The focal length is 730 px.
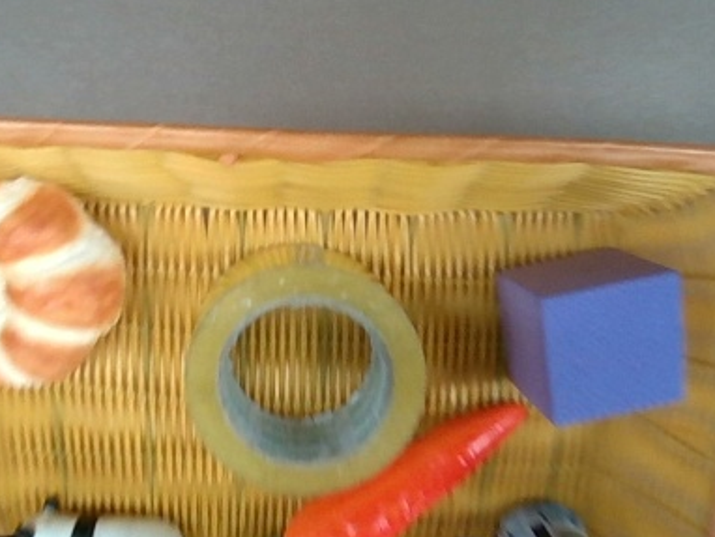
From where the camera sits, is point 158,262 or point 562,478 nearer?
point 158,262

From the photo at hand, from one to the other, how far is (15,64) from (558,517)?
356 millimetres

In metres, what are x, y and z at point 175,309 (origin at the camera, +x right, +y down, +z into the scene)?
(-0.093, 0.021, 0.363)

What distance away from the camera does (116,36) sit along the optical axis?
13.20 inches

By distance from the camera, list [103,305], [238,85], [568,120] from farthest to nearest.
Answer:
[568,120], [238,85], [103,305]

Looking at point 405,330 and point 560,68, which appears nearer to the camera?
point 405,330

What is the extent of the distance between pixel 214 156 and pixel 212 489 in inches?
7.42

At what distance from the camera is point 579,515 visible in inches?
15.81

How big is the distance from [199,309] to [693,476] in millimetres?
254

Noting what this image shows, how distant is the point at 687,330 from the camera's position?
355 mm

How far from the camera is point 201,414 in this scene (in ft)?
1.06

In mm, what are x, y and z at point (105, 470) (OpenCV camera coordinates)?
(-136, 109, 374)

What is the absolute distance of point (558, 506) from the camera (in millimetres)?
402

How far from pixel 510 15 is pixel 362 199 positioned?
0.365 feet

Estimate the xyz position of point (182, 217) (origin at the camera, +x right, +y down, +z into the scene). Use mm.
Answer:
(-87, -25, 356)

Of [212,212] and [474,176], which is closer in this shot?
[474,176]

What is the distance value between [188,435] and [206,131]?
170 mm

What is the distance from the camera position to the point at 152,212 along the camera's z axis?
352 millimetres

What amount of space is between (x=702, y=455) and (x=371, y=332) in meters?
0.17

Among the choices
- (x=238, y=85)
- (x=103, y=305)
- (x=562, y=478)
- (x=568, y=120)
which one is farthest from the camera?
(x=562, y=478)

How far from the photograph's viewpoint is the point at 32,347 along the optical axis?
0.31m

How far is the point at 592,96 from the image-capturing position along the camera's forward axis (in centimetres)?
37.0

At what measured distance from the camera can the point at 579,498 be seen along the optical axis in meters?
0.41
